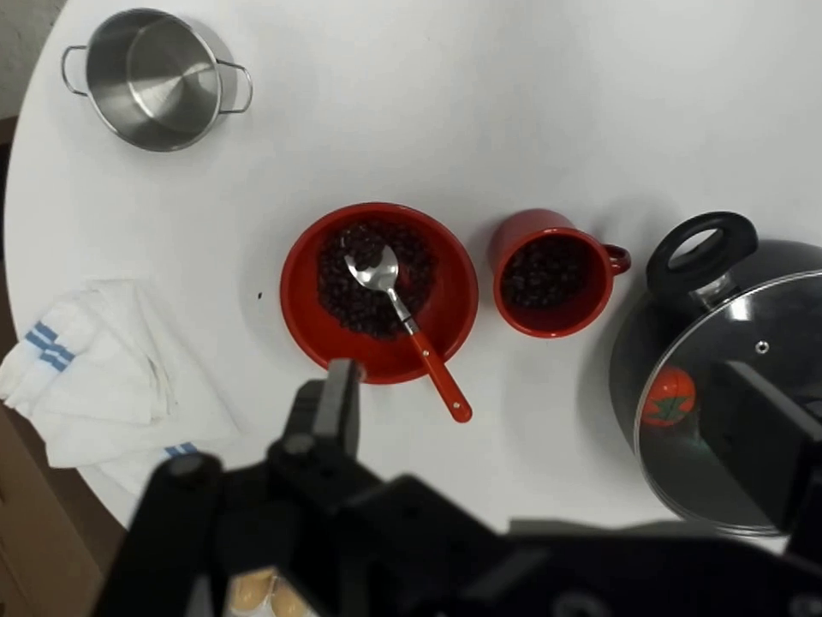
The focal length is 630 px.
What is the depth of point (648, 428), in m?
0.572
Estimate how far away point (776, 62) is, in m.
0.491
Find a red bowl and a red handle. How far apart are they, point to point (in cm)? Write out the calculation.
Red bowl: pixel (452, 334), depth ≈ 53.6 cm
Red handle: pixel (438, 372), depth ≈ 52.2 cm
Offset across the image ≈ 3.3 cm
Depth offset = 53.6 - 52.2 = 1.4 cm
Distance = √(offset across the image² + depth offset²) = √(3.3² + 1.4²) = 3.6 cm
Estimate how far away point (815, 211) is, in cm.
53.7
